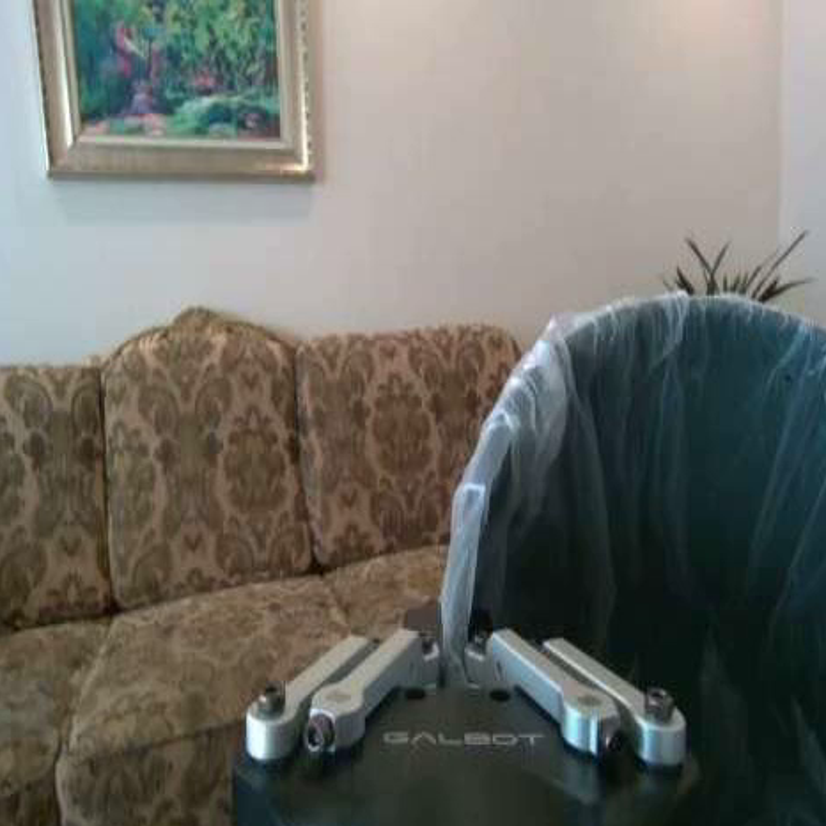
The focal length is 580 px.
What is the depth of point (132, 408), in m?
1.554
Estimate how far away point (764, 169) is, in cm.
260.2
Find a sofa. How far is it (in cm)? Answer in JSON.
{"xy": [144, 532], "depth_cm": 152.3}
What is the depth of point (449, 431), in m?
1.781
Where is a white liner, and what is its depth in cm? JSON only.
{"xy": [500, 465], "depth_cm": 19.5}
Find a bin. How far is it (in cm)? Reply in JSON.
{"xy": [727, 569], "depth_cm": 23.4}
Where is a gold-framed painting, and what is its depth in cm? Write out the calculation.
Position in the image: (174, 82)
Edge pixels: (43, 90), (309, 90)
Span in the image = 309 - 43 = 266 px
Real span ≈ 77.2 cm
Depth = focal length · real span / span in the image = 580 · 77.2 / 266 = 168.3 cm
